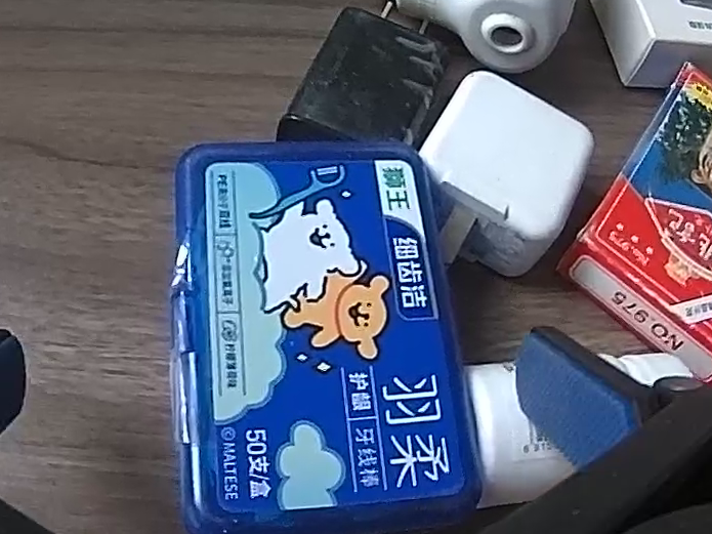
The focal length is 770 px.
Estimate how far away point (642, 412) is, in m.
0.094
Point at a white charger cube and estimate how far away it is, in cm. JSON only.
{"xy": [503, 170], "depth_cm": 18.3}
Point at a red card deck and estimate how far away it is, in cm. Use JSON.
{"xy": [693, 227], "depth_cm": 18.9}
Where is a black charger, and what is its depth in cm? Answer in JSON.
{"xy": [365, 78], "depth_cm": 20.2}
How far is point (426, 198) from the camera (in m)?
0.173
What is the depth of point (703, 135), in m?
0.207
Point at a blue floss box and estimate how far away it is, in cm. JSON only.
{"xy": [324, 344], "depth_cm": 15.1}
